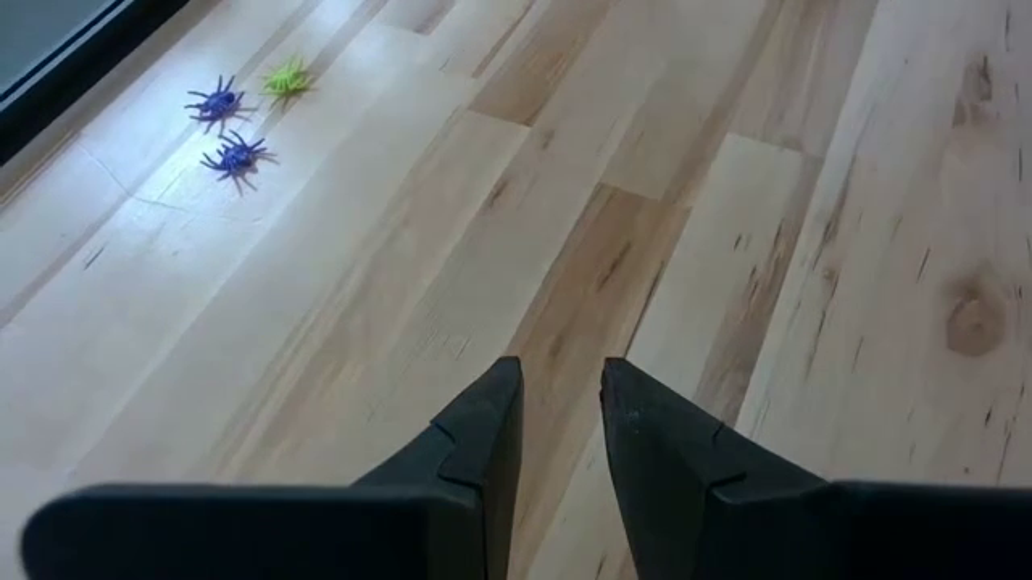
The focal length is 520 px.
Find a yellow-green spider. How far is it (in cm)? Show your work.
Position in the image: (287, 81)
Edges: (266, 91), (306, 71)
Size in the image = sqrt((306 - 266)^2 + (91 - 71)^2) = 45 px
True size: about 2.6 cm
Distance = focal length * true size / size in the image = 520 * 2.6 / 45 = 30.0 cm
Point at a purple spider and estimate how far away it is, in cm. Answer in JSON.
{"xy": [220, 105], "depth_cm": 29.8}
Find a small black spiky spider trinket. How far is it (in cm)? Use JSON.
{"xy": [237, 153], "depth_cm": 27.8}
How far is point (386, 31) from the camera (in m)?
0.312
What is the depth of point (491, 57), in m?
0.289
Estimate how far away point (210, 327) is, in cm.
22.9
